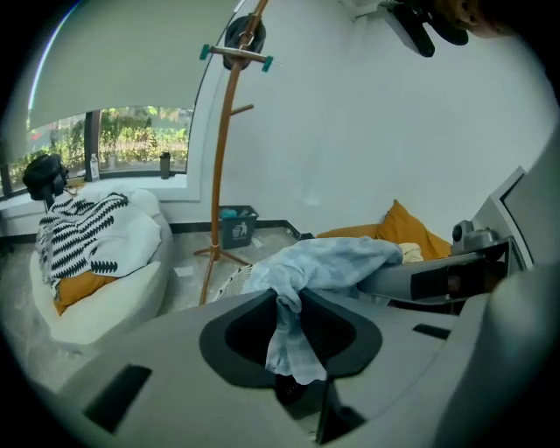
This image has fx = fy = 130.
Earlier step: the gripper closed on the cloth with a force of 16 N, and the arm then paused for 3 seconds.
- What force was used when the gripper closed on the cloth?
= The gripper closed with a force of 16 N.
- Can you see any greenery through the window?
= Yes, there are leafy plants visible outside the window.
- what depth is the wooden coat stand seen at (218,175) at
(Unit: metres) Leave out the unit.
= 0.445
- Estimate depth: the spot at (167,276). (Unit: metres) Leave out the unit.
= 0.447
- how far away is the spot at (256,231) from the camera in this shot
(Unit: metres) Leave out the unit.
= 1.177
- the depth at the spot at (326,201)? (Unit: metres) Leave out the unit.
= 1.081
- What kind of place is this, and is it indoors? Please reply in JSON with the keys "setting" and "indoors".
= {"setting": "a room with white walls and a window", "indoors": true}
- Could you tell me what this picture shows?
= A gripper holds a pale checked cloth in a bright room with a white seat, a wooden stand, a bin and some mustard-coloured cushions.
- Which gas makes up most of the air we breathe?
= Nitrogen
